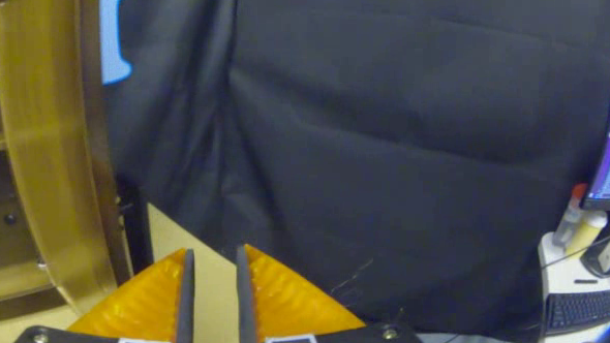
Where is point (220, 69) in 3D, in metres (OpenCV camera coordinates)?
(-0.289, -0.406, 1.084)

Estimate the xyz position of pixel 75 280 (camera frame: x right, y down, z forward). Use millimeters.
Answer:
(-208, 135, 252)

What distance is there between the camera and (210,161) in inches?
47.65

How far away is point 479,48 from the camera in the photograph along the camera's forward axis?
2.189ft

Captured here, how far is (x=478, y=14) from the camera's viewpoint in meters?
0.641

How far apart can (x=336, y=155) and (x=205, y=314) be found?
0.598 m

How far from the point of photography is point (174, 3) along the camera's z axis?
85.1 cm

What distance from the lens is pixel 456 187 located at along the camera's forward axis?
784mm

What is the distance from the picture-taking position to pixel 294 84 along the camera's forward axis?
0.962 metres

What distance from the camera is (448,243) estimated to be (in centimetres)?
82.1

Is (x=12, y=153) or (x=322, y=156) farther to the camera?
(x=322, y=156)

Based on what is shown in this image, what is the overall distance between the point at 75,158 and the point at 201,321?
18.77 inches

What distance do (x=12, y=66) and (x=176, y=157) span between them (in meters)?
0.900

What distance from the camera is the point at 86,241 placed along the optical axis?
17.2 cm

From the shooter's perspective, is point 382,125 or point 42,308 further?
point 382,125

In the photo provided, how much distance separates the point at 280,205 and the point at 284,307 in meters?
1.003

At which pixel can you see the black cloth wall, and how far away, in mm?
(394, 74), 804 mm

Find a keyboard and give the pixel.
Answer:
[584, 307]

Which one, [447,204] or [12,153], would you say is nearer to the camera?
[12,153]
